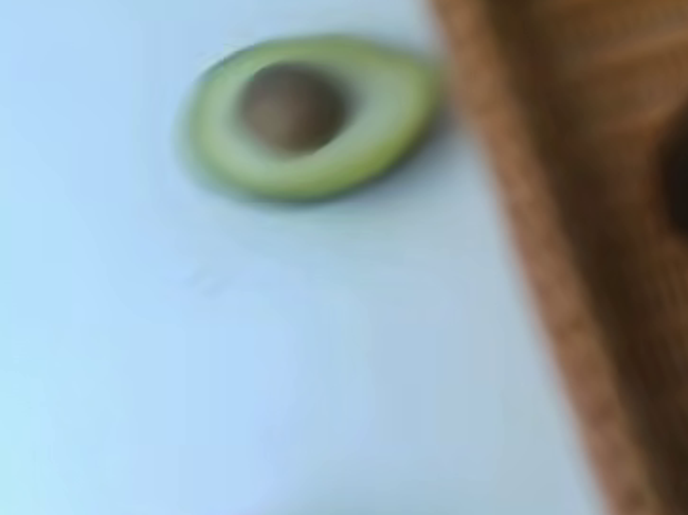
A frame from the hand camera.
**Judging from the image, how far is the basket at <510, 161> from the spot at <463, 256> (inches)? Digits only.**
2.6

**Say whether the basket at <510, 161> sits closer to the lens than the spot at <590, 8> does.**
yes

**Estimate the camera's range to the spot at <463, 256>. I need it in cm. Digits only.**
41.2

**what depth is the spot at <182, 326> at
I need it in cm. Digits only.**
40.3

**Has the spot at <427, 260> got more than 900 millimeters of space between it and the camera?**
no

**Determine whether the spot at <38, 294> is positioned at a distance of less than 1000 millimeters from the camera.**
yes

